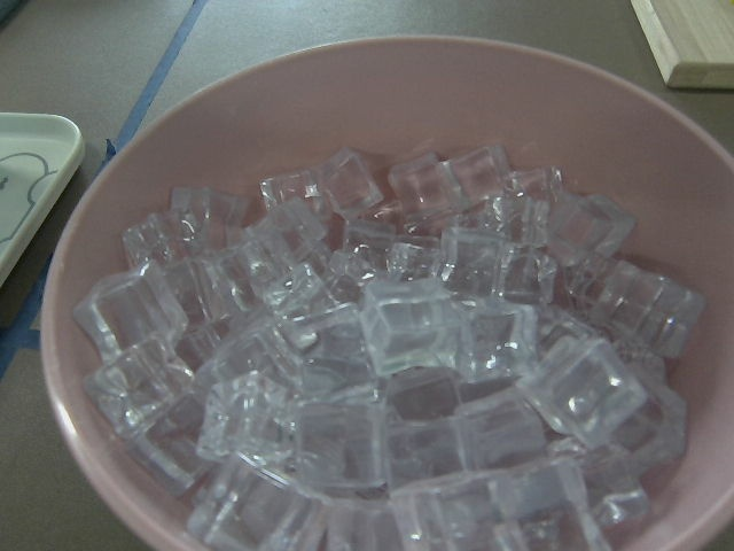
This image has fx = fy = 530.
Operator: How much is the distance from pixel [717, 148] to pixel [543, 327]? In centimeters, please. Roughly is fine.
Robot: 8
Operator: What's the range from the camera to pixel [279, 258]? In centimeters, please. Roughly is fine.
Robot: 20
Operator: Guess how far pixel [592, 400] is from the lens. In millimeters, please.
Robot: 150
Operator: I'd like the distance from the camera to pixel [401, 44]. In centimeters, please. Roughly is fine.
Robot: 21
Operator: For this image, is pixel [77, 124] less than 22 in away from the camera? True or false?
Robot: true
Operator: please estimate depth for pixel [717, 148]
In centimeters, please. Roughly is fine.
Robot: 16
